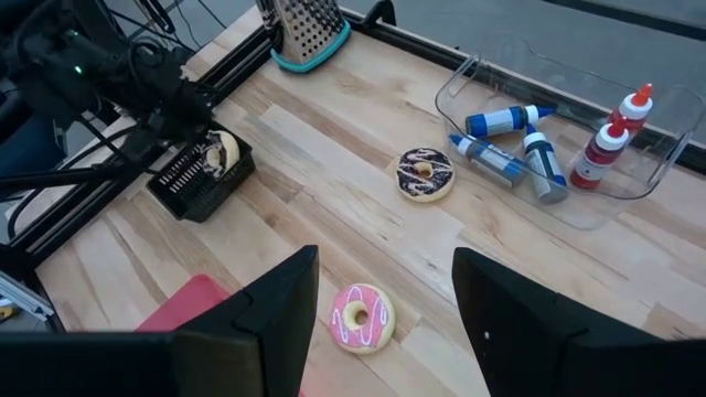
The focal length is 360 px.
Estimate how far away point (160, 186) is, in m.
0.592
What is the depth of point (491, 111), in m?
0.562
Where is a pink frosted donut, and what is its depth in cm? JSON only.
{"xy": [361, 325], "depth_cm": 42.7}
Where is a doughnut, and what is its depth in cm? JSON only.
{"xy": [425, 169], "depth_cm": 51.2}
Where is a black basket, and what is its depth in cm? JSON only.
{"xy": [184, 188], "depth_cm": 61.7}
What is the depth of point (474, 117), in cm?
51.4
